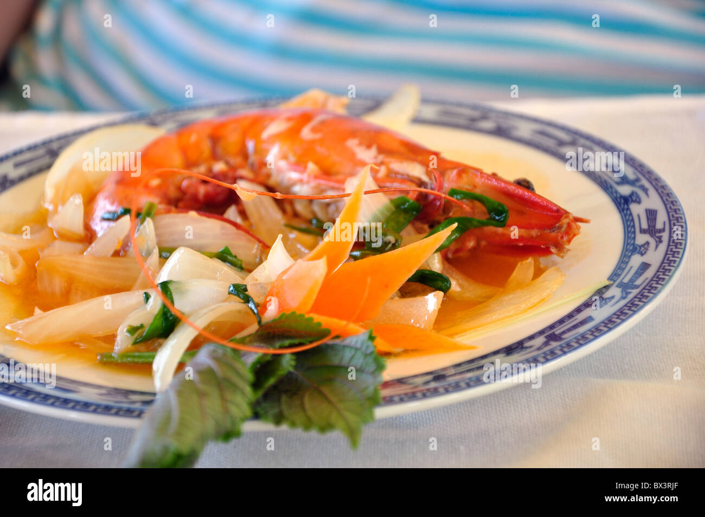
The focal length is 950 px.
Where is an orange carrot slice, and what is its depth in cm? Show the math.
Location: (380, 283)
Opposite edges: (315, 312), (455, 226)
Size in pixels = sqrt((455 - 315)**2 + (312 - 226)**2) = 164 px
Real size ~ 5.0 cm
Distance = focal length * real size / size in pixels = 950 * 5.0 / 164 = 29.0 cm
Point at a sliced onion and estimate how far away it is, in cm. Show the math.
Location: (79, 318)
Opposite edges: (6, 328), (153, 295)
Size in pixels = sqrt((153 - 6)**2 + (328 - 295)**2) = 151 px
Real size ~ 4.8 cm
Distance = focal length * real size / size in pixels = 950 * 4.8 / 151 = 30.2 cm
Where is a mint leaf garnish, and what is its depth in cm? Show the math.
Location: (328, 389)
Opposite edges: (261, 418), (383, 362)
Size in pixels = sqrt((383 - 261)**2 + (418 - 362)**2) = 134 px
Real size ~ 3.6 cm
Distance = focal length * real size / size in pixels = 950 * 3.6 / 134 = 25.5 cm
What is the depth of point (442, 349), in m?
0.28
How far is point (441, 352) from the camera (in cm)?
28.0
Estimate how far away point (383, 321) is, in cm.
29.6
